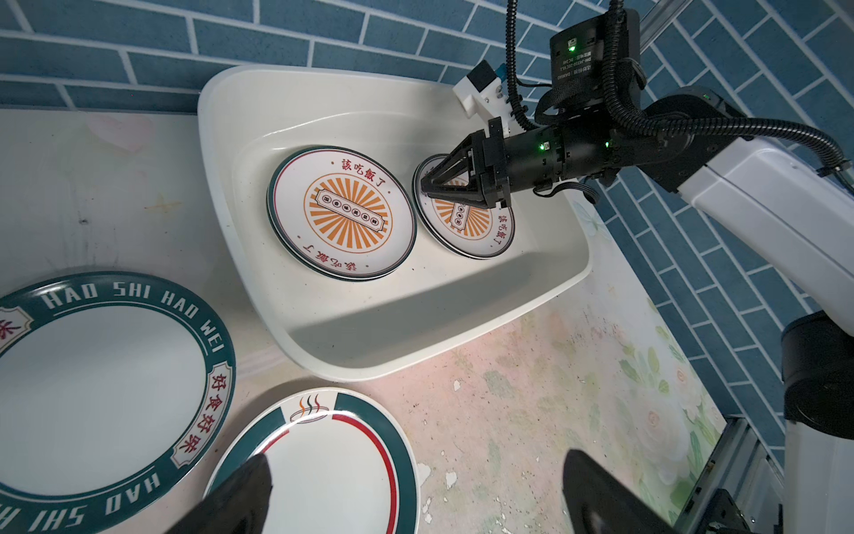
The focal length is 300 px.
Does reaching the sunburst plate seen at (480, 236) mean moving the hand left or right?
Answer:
right
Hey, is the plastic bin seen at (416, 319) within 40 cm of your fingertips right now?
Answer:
yes
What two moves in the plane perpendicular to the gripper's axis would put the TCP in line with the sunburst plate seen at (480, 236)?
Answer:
10.6 cm to the right / 5.0 cm down
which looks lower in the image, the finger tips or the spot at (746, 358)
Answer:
the finger tips
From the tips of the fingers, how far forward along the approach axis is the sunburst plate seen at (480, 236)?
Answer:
38.5 cm
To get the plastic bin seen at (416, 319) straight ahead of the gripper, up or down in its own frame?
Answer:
down
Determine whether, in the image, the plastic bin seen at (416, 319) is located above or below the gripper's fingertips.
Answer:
above
